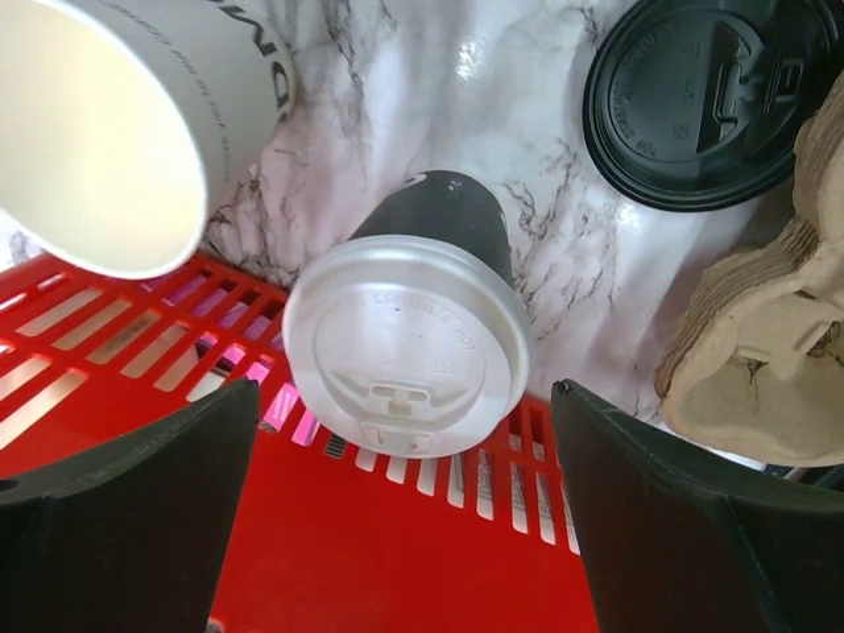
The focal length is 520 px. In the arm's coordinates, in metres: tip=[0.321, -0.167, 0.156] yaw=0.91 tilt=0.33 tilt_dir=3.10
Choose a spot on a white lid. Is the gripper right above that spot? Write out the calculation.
White lid: at (409, 343)
Going straight down, the gripper lands at: (419, 339)
Offset right in the picture ≈ -0.004 m
Offset up in the picture ≈ -0.002 m
Picture right, in the arm's axes = (cos(yaw), sin(yaw)) = (cos(0.91), sin(0.91)) = (0.614, 0.790)
Picture up, in the arm's axes = (-sin(yaw), cos(yaw)) = (-0.790, 0.614)
Move = offset right · picture right + offset up · picture up = -0.004 · (0.614, 0.790) + (-0.002) · (-0.790, 0.614) = (-0.001, -0.004) m
New position = tip + move = (0.321, -0.167) + (-0.001, -0.004) = (0.320, -0.171) m
Distance to move = √((-0.001)² + (-0.004)²) = 0.004 m
Lined up (within 0.02 m)? 0.004 < 0.02, so yes
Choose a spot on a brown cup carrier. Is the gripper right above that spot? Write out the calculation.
Brown cup carrier: at (748, 383)
Going straight down, the gripper lands at: (419, 339)
Offset right in the picture ≈ 0.150 m
Offset up in the picture ≈ -0.072 m
Picture right, in the arm's axes = (cos(yaw), sin(yaw)) = (cos(0.91), sin(0.91)) = (0.614, 0.790)
Picture up, in the arm's axes = (-sin(yaw), cos(yaw)) = (-0.790, 0.614)
Move = offset right · picture right + offset up · picture up = 0.150 · (0.614, 0.790) + (-0.072) · (-0.790, 0.614) = (0.149, 0.074) m
New position = tip + move = (0.321, -0.167) + (0.149, 0.074) = (0.470, -0.093) m
Distance to move = √(0.149² + 0.074²) = 0.166 m
Lined up (within 0.02 m)? 0.166 ≥ 0.02, so no
